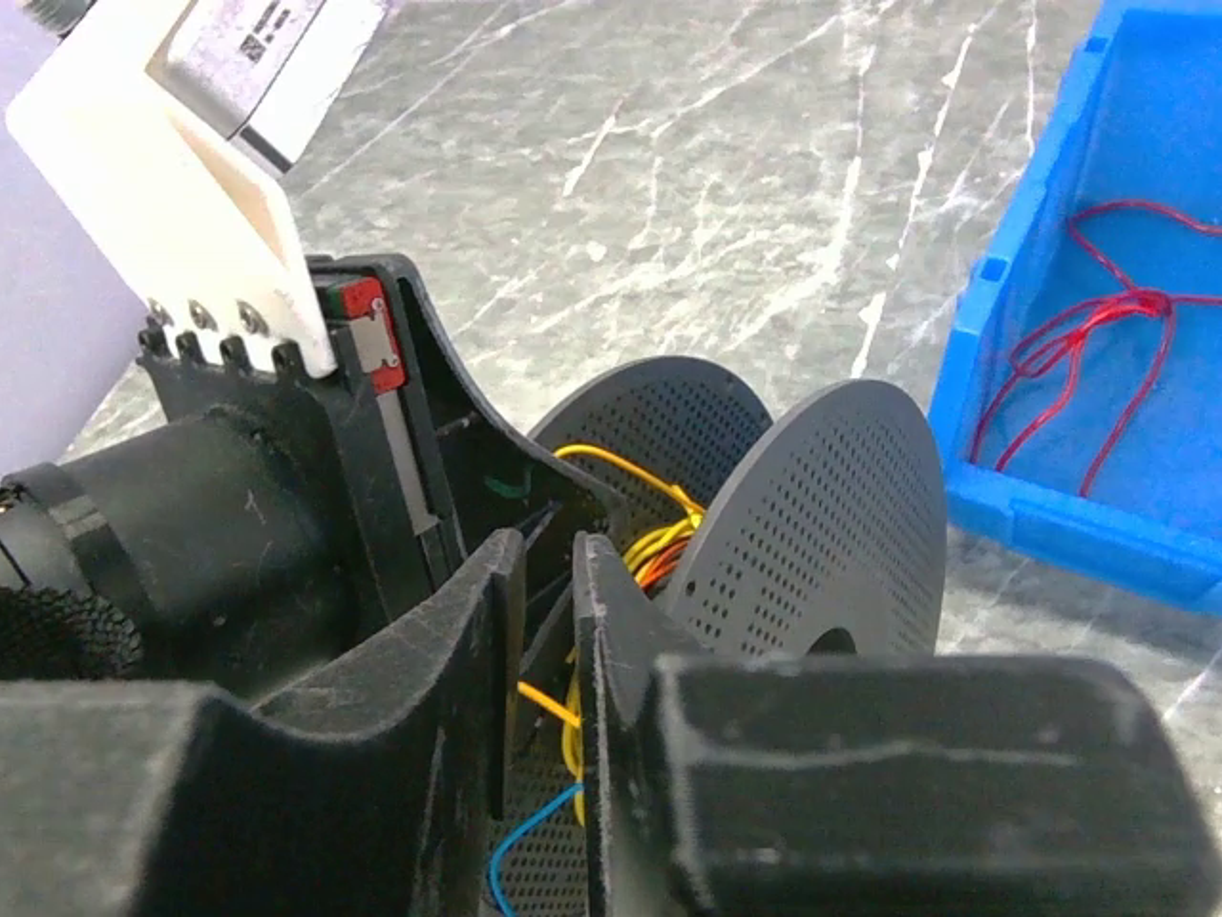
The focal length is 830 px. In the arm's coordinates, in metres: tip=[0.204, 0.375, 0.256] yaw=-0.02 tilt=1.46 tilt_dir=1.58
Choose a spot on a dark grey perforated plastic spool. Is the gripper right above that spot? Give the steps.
Dark grey perforated plastic spool: pixel (816, 558)
Where the gripper would land: (737, 809)
Error right in the image ≈ 0.047 m
Error up in the image ≈ 0.027 m
Image right, in the arm's axes = (cos(yaw), sin(yaw)) = (cos(-0.02), sin(-0.02)) = (1.000, -0.020)
Image up, in the arm's axes = (-sin(yaw), cos(yaw)) = (0.020, 1.000)
Move = error right × image right + error up × image up = 0.047 × (1.000, -0.020) + 0.027 × (0.020, 1.000) = (0.048, 0.026) m
New position = tip + move = (0.204, 0.375) + (0.048, 0.026) = (0.252, 0.401) m
Length of the move = √(0.048² + 0.026²) = 0.055 m
Lined up (within 0.02 m)? 0.055 ≥ 0.02, so no
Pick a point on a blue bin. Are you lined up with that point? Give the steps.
Blue bin: pixel (1215, 106)
Where the gripper would land: (737, 809)
Error right in the image ≈ 0.259 m
Error up in the image ≈ 0.273 m
Image right, in the arm's axes = (cos(yaw), sin(yaw)) = (cos(-0.02), sin(-0.02)) = (1.000, -0.020)
Image up, in the arm's axes = (-sin(yaw), cos(yaw)) = (0.020, 1.000)
Move = error right × image right + error up × image up = 0.259 × (1.000, -0.020) + 0.273 × (0.020, 1.000) = (0.264, 0.268) m
New position = tip + move = (0.204, 0.375) + (0.264, 0.268) = (0.468, 0.643) m
Length of the move = √(0.264² + 0.268²) = 0.376 m
Lined up (within 0.02 m)? 0.376 ≥ 0.02, so no
